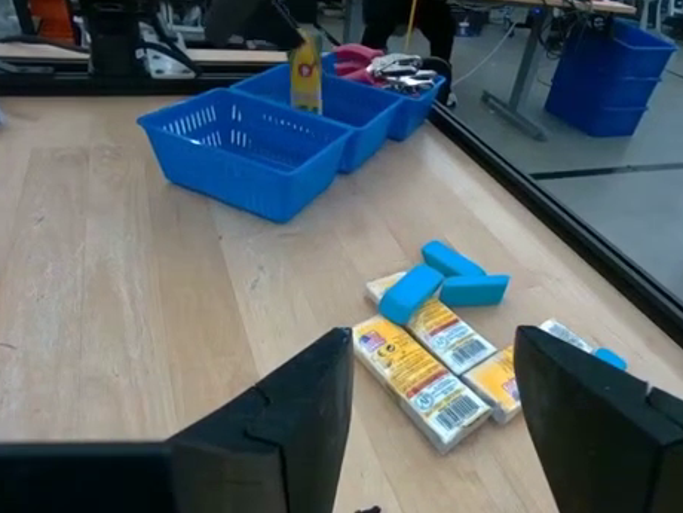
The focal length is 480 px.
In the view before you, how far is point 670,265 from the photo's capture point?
1920 millimetres

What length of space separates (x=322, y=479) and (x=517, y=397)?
0.738 ft

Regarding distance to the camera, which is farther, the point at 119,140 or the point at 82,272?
the point at 119,140

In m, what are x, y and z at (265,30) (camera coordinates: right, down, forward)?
(-0.065, -0.196, 0.422)

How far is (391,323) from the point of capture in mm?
312

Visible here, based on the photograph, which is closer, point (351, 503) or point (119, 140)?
point (351, 503)

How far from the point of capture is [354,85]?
542 mm

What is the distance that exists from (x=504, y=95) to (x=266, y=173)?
341.3 centimetres

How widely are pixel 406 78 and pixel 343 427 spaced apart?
1.728 ft

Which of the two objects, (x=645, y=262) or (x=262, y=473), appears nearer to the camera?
(x=262, y=473)

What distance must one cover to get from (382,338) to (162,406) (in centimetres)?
13.1

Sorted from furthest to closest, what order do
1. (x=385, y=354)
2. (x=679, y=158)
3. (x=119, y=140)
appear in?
(x=679, y=158) → (x=119, y=140) → (x=385, y=354)

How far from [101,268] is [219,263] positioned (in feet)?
0.259

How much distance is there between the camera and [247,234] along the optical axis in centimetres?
40.0

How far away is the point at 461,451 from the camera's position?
0.257 meters

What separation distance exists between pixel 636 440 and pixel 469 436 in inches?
8.78

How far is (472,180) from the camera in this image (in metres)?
0.513

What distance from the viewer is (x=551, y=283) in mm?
382

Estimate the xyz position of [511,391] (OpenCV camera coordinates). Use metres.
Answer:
(0.101, 0.080, 0.274)

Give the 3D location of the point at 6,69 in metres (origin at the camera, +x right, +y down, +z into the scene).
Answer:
(-0.362, -0.203, 0.553)

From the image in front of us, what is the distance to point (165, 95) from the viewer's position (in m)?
0.609

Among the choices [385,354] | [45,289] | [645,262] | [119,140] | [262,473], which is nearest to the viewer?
[262,473]

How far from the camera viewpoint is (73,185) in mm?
433
